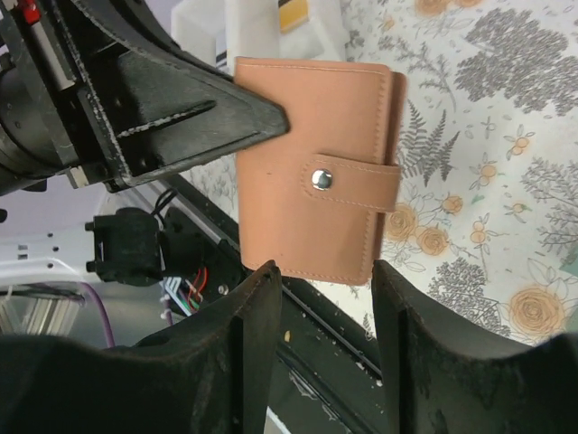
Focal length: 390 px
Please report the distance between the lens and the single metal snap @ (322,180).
Approx. 0.181 m.
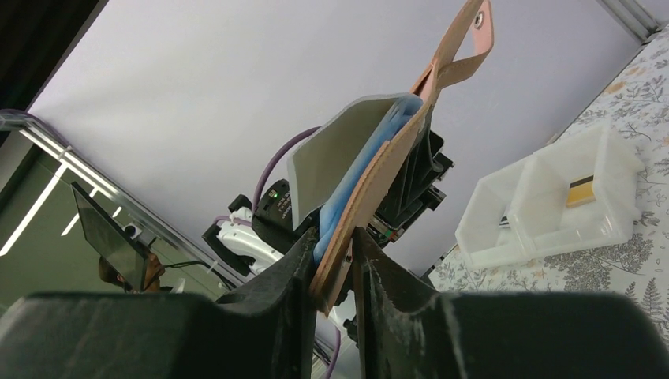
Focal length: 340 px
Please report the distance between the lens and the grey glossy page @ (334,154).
Approx. 0.162 m.
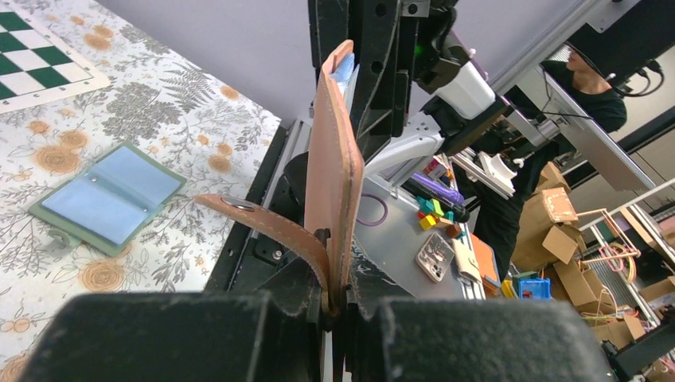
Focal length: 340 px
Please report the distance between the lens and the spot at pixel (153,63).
Approx. 0.642 m.
